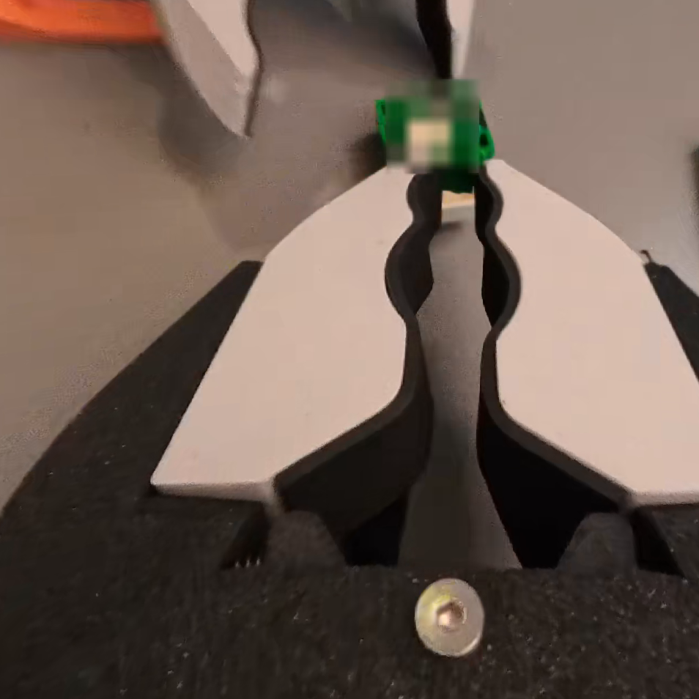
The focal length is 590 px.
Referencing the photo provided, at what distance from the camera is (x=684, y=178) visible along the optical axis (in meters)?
0.171

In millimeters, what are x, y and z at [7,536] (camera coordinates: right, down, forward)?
(-32, 16, 71)

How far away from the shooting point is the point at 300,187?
18.1 centimetres

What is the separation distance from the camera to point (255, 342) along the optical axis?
3.36 inches

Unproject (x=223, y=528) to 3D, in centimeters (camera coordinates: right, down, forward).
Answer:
(-1.2, 1.6, 6.8)

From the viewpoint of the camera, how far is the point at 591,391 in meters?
0.073

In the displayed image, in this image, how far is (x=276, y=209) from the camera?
0.179 metres

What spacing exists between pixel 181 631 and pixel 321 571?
0.038 ft

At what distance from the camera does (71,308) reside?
176 mm

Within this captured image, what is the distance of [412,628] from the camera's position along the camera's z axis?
0.055 metres

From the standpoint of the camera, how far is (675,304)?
8.1 centimetres

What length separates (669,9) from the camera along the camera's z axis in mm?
189

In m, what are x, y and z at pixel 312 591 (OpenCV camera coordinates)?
(-0.002, 0.019, 0.059)
